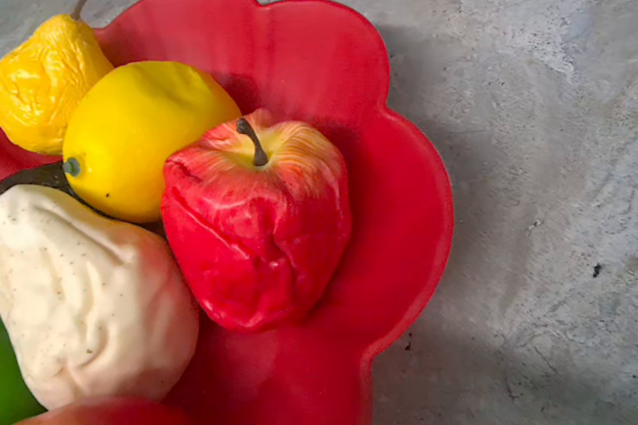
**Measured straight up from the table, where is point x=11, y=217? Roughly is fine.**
9 centimetres.

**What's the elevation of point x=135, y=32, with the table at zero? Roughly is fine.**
4 centimetres.

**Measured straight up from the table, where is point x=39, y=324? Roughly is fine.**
7 centimetres.

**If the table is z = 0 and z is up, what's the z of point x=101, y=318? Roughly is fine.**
6 centimetres.

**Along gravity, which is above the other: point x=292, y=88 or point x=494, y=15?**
Point x=292, y=88.

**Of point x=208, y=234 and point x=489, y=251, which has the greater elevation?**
Point x=208, y=234.

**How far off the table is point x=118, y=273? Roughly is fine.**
7 centimetres.

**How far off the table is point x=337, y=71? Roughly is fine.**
4 centimetres.

